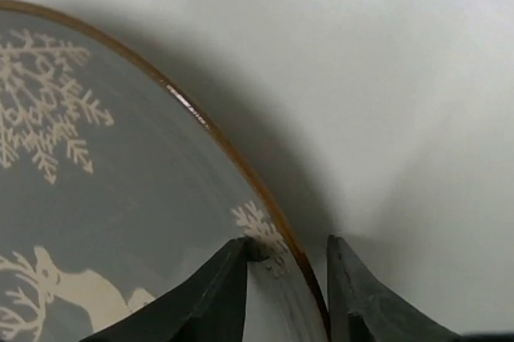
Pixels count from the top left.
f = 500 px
Please estimate how far the grey deer plate seen at (53, 194) lies ahead of the gripper tips along its pointing axis.
(a) 0.9 inches
(b) 1.4 inches
(c) 0.7 inches
Answer:
b
Which way, and how far, should the hand shift sideways to be centered on the grey deer plate seen at (53, 194)?
(a) left 3.5 inches
(b) right 3.5 inches
Answer:
a
